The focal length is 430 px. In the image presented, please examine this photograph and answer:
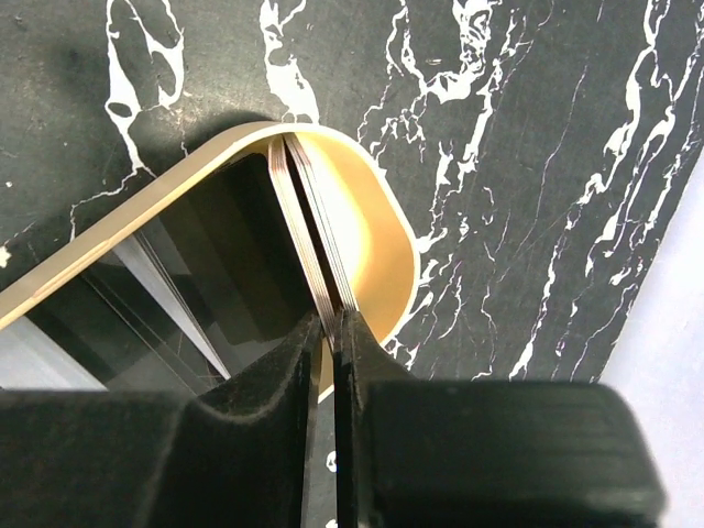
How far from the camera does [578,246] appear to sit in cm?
29.2

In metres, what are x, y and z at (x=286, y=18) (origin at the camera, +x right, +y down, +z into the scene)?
(-0.025, -0.095, 0.164)

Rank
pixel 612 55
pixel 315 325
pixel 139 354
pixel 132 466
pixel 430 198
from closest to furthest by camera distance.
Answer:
pixel 132 466, pixel 315 325, pixel 139 354, pixel 430 198, pixel 612 55

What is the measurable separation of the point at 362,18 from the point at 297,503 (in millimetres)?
176

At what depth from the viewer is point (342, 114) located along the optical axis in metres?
0.187

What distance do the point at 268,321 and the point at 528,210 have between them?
0.550ft

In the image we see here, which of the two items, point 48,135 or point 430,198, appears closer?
point 48,135

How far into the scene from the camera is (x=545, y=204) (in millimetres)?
263

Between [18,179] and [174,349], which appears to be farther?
[174,349]

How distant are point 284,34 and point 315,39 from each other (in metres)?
0.013

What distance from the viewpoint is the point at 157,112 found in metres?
0.155

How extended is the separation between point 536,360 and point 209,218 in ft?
0.838

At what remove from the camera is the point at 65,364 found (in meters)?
0.150

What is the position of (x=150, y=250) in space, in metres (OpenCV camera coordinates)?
(-0.074, -0.007, 0.158)

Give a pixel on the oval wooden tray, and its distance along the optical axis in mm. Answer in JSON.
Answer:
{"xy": [380, 215], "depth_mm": 190}

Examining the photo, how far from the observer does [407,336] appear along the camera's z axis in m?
0.248

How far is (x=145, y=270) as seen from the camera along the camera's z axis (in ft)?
0.519

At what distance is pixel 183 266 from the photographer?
0.544 ft

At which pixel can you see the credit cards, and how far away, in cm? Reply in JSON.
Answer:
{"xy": [311, 237], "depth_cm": 15.0}
